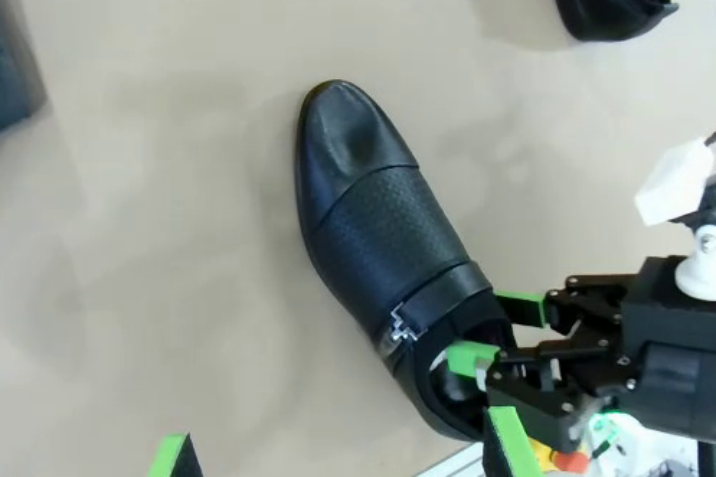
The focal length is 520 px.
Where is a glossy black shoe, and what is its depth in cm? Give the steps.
Location: (383, 245)
Opposite edges: (337, 298), (452, 229)
Span in pixels = √((452 - 337)² + (298 - 229)²) = 134 px
True span ≈ 8.9 cm
Depth = focal length × true span / span in pixels = 520 × 8.9 / 134 = 34.5 cm
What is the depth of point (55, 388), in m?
0.328
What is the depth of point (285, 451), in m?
0.397
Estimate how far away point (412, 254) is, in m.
0.322
